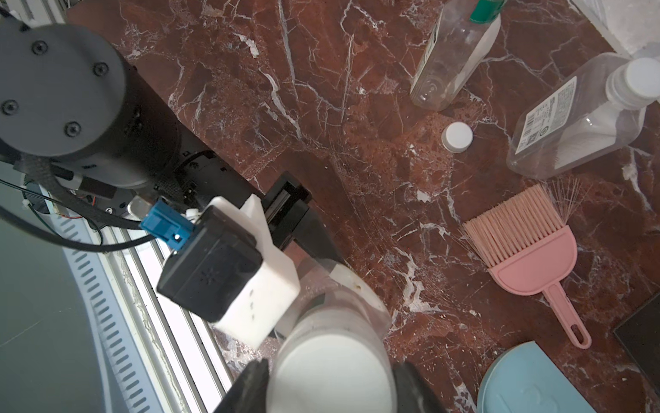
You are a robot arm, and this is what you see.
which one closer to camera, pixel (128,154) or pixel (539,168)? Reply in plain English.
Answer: The nearer to the camera, of pixel (128,154) and pixel (539,168), is pixel (128,154).
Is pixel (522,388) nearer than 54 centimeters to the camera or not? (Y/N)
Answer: Y
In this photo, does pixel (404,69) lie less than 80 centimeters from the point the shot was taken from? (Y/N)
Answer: Y
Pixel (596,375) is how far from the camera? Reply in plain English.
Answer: The photo places pixel (596,375) at a depth of 37.1 centimeters.
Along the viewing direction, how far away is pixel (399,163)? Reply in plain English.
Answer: The camera depth at pixel (399,163) is 42.1 centimeters.
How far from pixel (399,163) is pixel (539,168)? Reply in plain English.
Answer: The distance of pixel (539,168) from pixel (399,163) is about 17.8 centimeters.
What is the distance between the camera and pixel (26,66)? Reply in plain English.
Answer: Measured from the camera, pixel (26,66) is 14.0 centimeters away.
